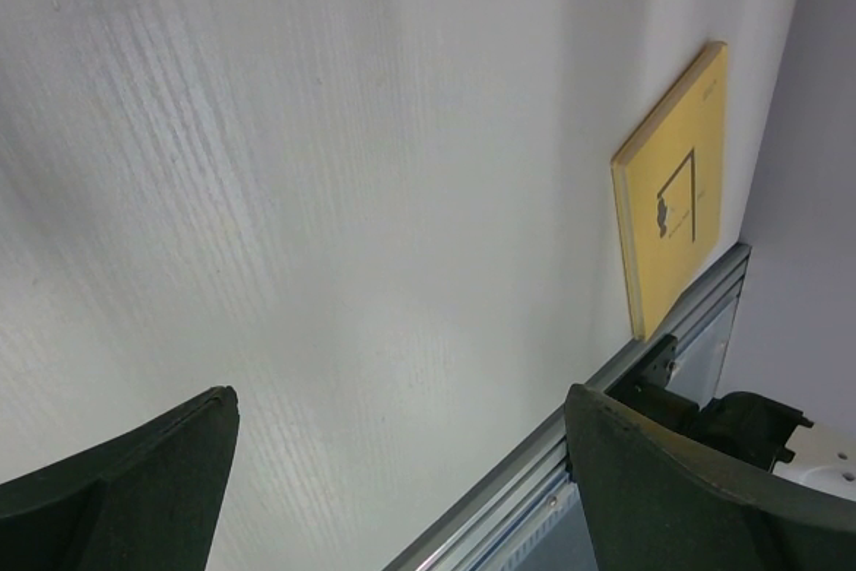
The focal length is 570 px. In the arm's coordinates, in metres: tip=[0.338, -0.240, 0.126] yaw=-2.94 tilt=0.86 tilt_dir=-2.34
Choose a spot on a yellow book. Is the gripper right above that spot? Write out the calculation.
Yellow book: at (669, 165)
Spot straight below the gripper: (206, 292)
Gap right in the image: about 0.381 m
Gap up in the image: about 0.009 m
Image right, in the arm's axes = (cos(yaw), sin(yaw)) = (cos(-2.94), sin(-2.94)) = (-0.980, -0.200)
Image up, in the arm's axes = (-sin(yaw), cos(yaw)) = (0.200, -0.980)
Move = gap right * image right + gap up * image up = 0.381 * (-0.980, -0.200) + 0.009 * (0.200, -0.980) = (-0.372, -0.085) m
Goal = tip + move = (0.338, -0.240) + (-0.372, -0.085) = (-0.034, -0.325) m
Length of the move = sqrt((-0.372)^2 + (-0.085)^2) = 0.382 m
Lined up (within 0.02 m)? 0.382 >= 0.02, so no
